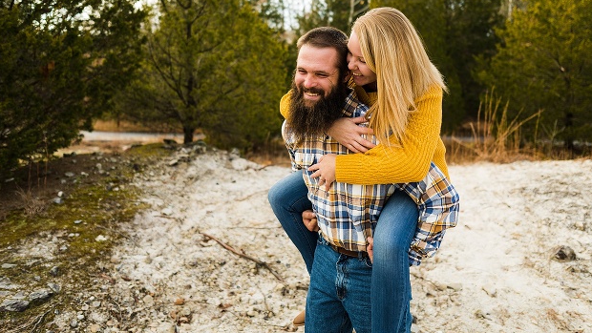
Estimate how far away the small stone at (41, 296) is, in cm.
319.3
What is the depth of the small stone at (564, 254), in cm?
438.3
